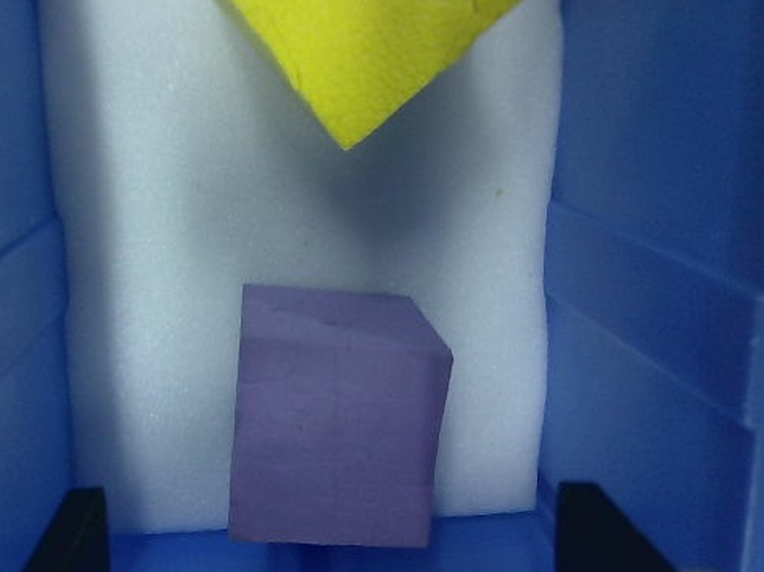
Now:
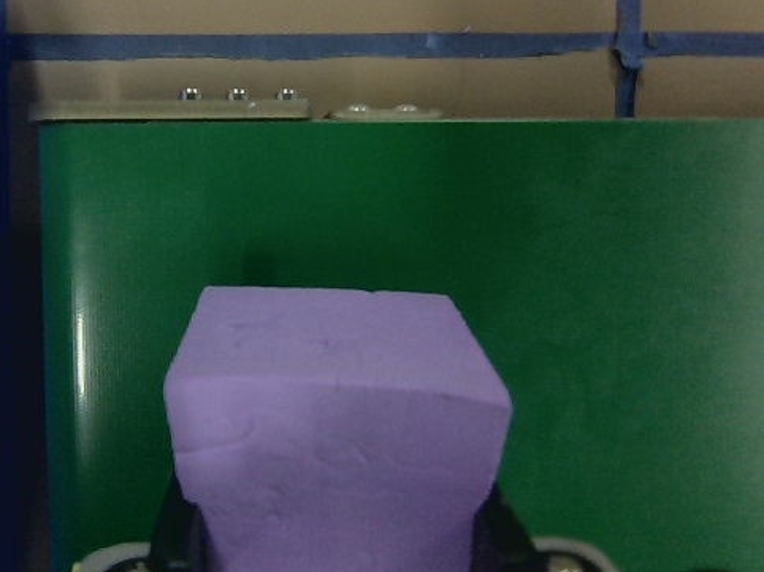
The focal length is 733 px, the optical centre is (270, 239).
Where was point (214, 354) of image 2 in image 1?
moved
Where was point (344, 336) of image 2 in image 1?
moved
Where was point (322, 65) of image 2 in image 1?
out of view
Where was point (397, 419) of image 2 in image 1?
moved
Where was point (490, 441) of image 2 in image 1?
moved
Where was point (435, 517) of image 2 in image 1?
moved
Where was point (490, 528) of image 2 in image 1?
on the gripper
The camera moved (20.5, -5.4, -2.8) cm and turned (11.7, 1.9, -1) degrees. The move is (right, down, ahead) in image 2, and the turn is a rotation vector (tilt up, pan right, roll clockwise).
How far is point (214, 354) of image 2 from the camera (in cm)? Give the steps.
Same point in image 1: it moved, so can't triangulate
Depth by eye: about 13.6 cm
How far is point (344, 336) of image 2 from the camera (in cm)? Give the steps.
Same point in image 1: it moved, so can't triangulate
Depth by eye: about 14.3 cm
